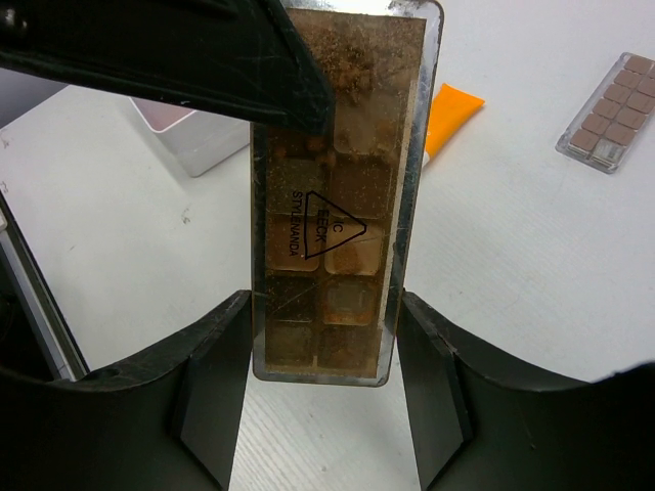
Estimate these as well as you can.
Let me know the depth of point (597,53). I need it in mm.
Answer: Approx. 395 mm.
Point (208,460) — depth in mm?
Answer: Approx. 92 mm.
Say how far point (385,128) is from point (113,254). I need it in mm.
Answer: Approx. 341 mm.
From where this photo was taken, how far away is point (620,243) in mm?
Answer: Approx. 310 mm.
